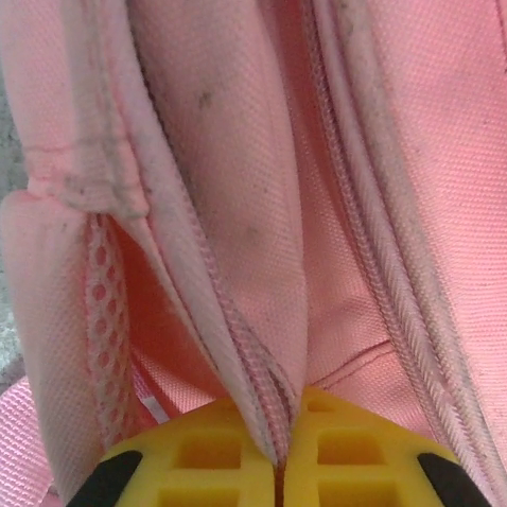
am I lined up on the backpack at (336, 194) to within 24 mm
(A) No
(B) Yes

(A)

To line the hand up with the zipper at (379, 205), how far left or right, and how far up or down?
(A) right: 24 mm and down: 39 mm
(B) left: 24 mm and up: 39 mm
(C) right: 24 mm and up: 39 mm
(D) left: 24 mm and down: 39 mm

(C)

Give me the range from the camera to the zipper at (379, 205).
(A) 34 mm
(B) 68 mm
(C) 97 mm
(D) 48 mm

(C)

I'd like the distance from the camera to the backpack at (336, 194).
(A) 211 mm
(B) 22 mm
(C) 47 mm
(D) 100 mm

(D)

